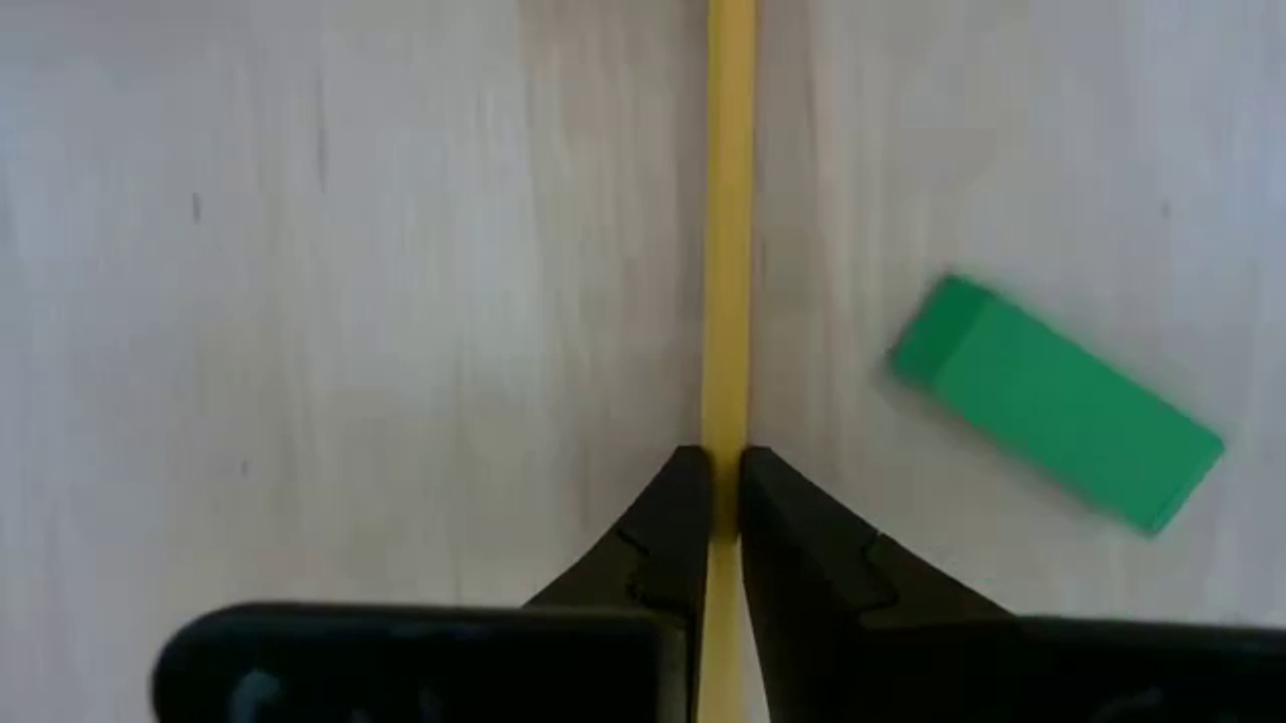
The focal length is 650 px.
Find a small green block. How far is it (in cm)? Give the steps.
Pixel: (1055, 408)
Edges: (915, 315), (1190, 492)
Span in the image = sqrt((1190 - 915)**2 + (492 - 315)**2) = 327 px
True span ~ 5.1 cm
Depth = focal length * true span / span in the image = 650 * 5.1 / 327 = 10.1 cm
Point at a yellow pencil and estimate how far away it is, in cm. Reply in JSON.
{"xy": [728, 223], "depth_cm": 10.1}
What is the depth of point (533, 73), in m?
0.10
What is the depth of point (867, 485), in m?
0.11
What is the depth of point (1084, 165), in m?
0.10
